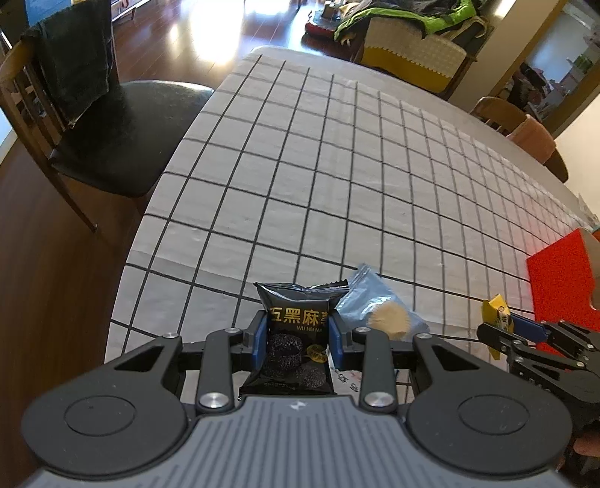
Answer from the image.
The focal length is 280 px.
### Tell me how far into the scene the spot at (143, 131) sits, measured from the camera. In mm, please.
~602mm

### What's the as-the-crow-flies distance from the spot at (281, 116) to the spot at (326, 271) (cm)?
~19.2cm

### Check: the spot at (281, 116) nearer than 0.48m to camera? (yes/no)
Yes

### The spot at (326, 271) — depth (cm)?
~23.8cm

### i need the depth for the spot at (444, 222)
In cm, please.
~30.2cm

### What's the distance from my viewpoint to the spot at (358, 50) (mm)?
~1549mm

